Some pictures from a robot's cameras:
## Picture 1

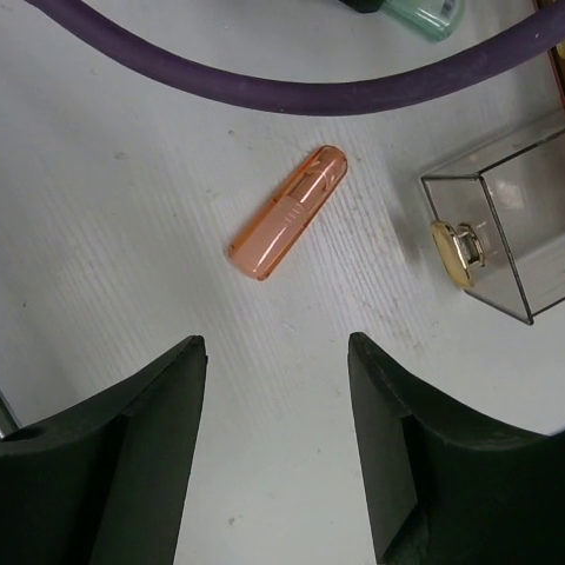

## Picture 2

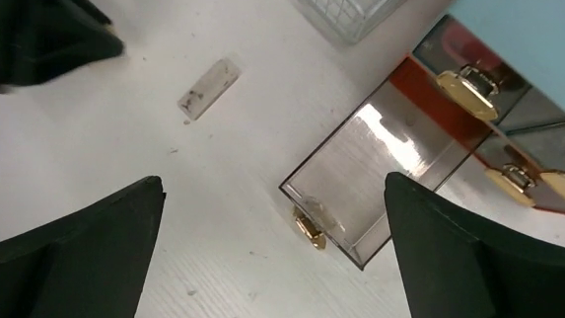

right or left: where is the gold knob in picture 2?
right

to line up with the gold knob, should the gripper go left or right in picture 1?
right

